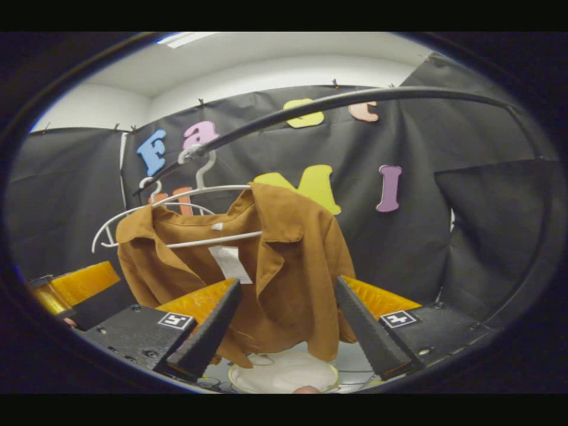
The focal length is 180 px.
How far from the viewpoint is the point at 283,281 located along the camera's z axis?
12.33 inches

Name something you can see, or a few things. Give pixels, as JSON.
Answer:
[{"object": "white round hamper", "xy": [284, 373]}, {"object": "white hanger", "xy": [203, 189]}, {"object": "black rail", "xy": [355, 97]}, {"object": "brown collared shirt", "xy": [284, 266]}]

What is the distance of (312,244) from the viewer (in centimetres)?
29.7

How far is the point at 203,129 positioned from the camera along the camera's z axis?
74.0 cm

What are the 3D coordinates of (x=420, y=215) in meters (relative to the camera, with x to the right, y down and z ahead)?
(0.741, -0.008, 0.746)

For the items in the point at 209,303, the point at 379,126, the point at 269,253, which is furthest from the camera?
the point at 379,126

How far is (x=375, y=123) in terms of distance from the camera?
70.0cm

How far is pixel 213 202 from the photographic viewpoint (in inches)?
34.24

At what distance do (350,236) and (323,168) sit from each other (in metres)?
0.393

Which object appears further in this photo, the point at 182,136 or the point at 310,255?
the point at 182,136

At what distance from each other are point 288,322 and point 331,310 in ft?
0.365

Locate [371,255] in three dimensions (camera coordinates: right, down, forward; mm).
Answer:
(478, 251, 861)

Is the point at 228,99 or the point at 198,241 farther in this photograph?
the point at 228,99

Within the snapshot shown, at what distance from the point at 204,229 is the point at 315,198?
0.613 meters

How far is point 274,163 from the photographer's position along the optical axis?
0.808m

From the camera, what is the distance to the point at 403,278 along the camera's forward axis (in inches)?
31.44

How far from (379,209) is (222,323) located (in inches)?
34.69

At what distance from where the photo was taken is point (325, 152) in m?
0.771
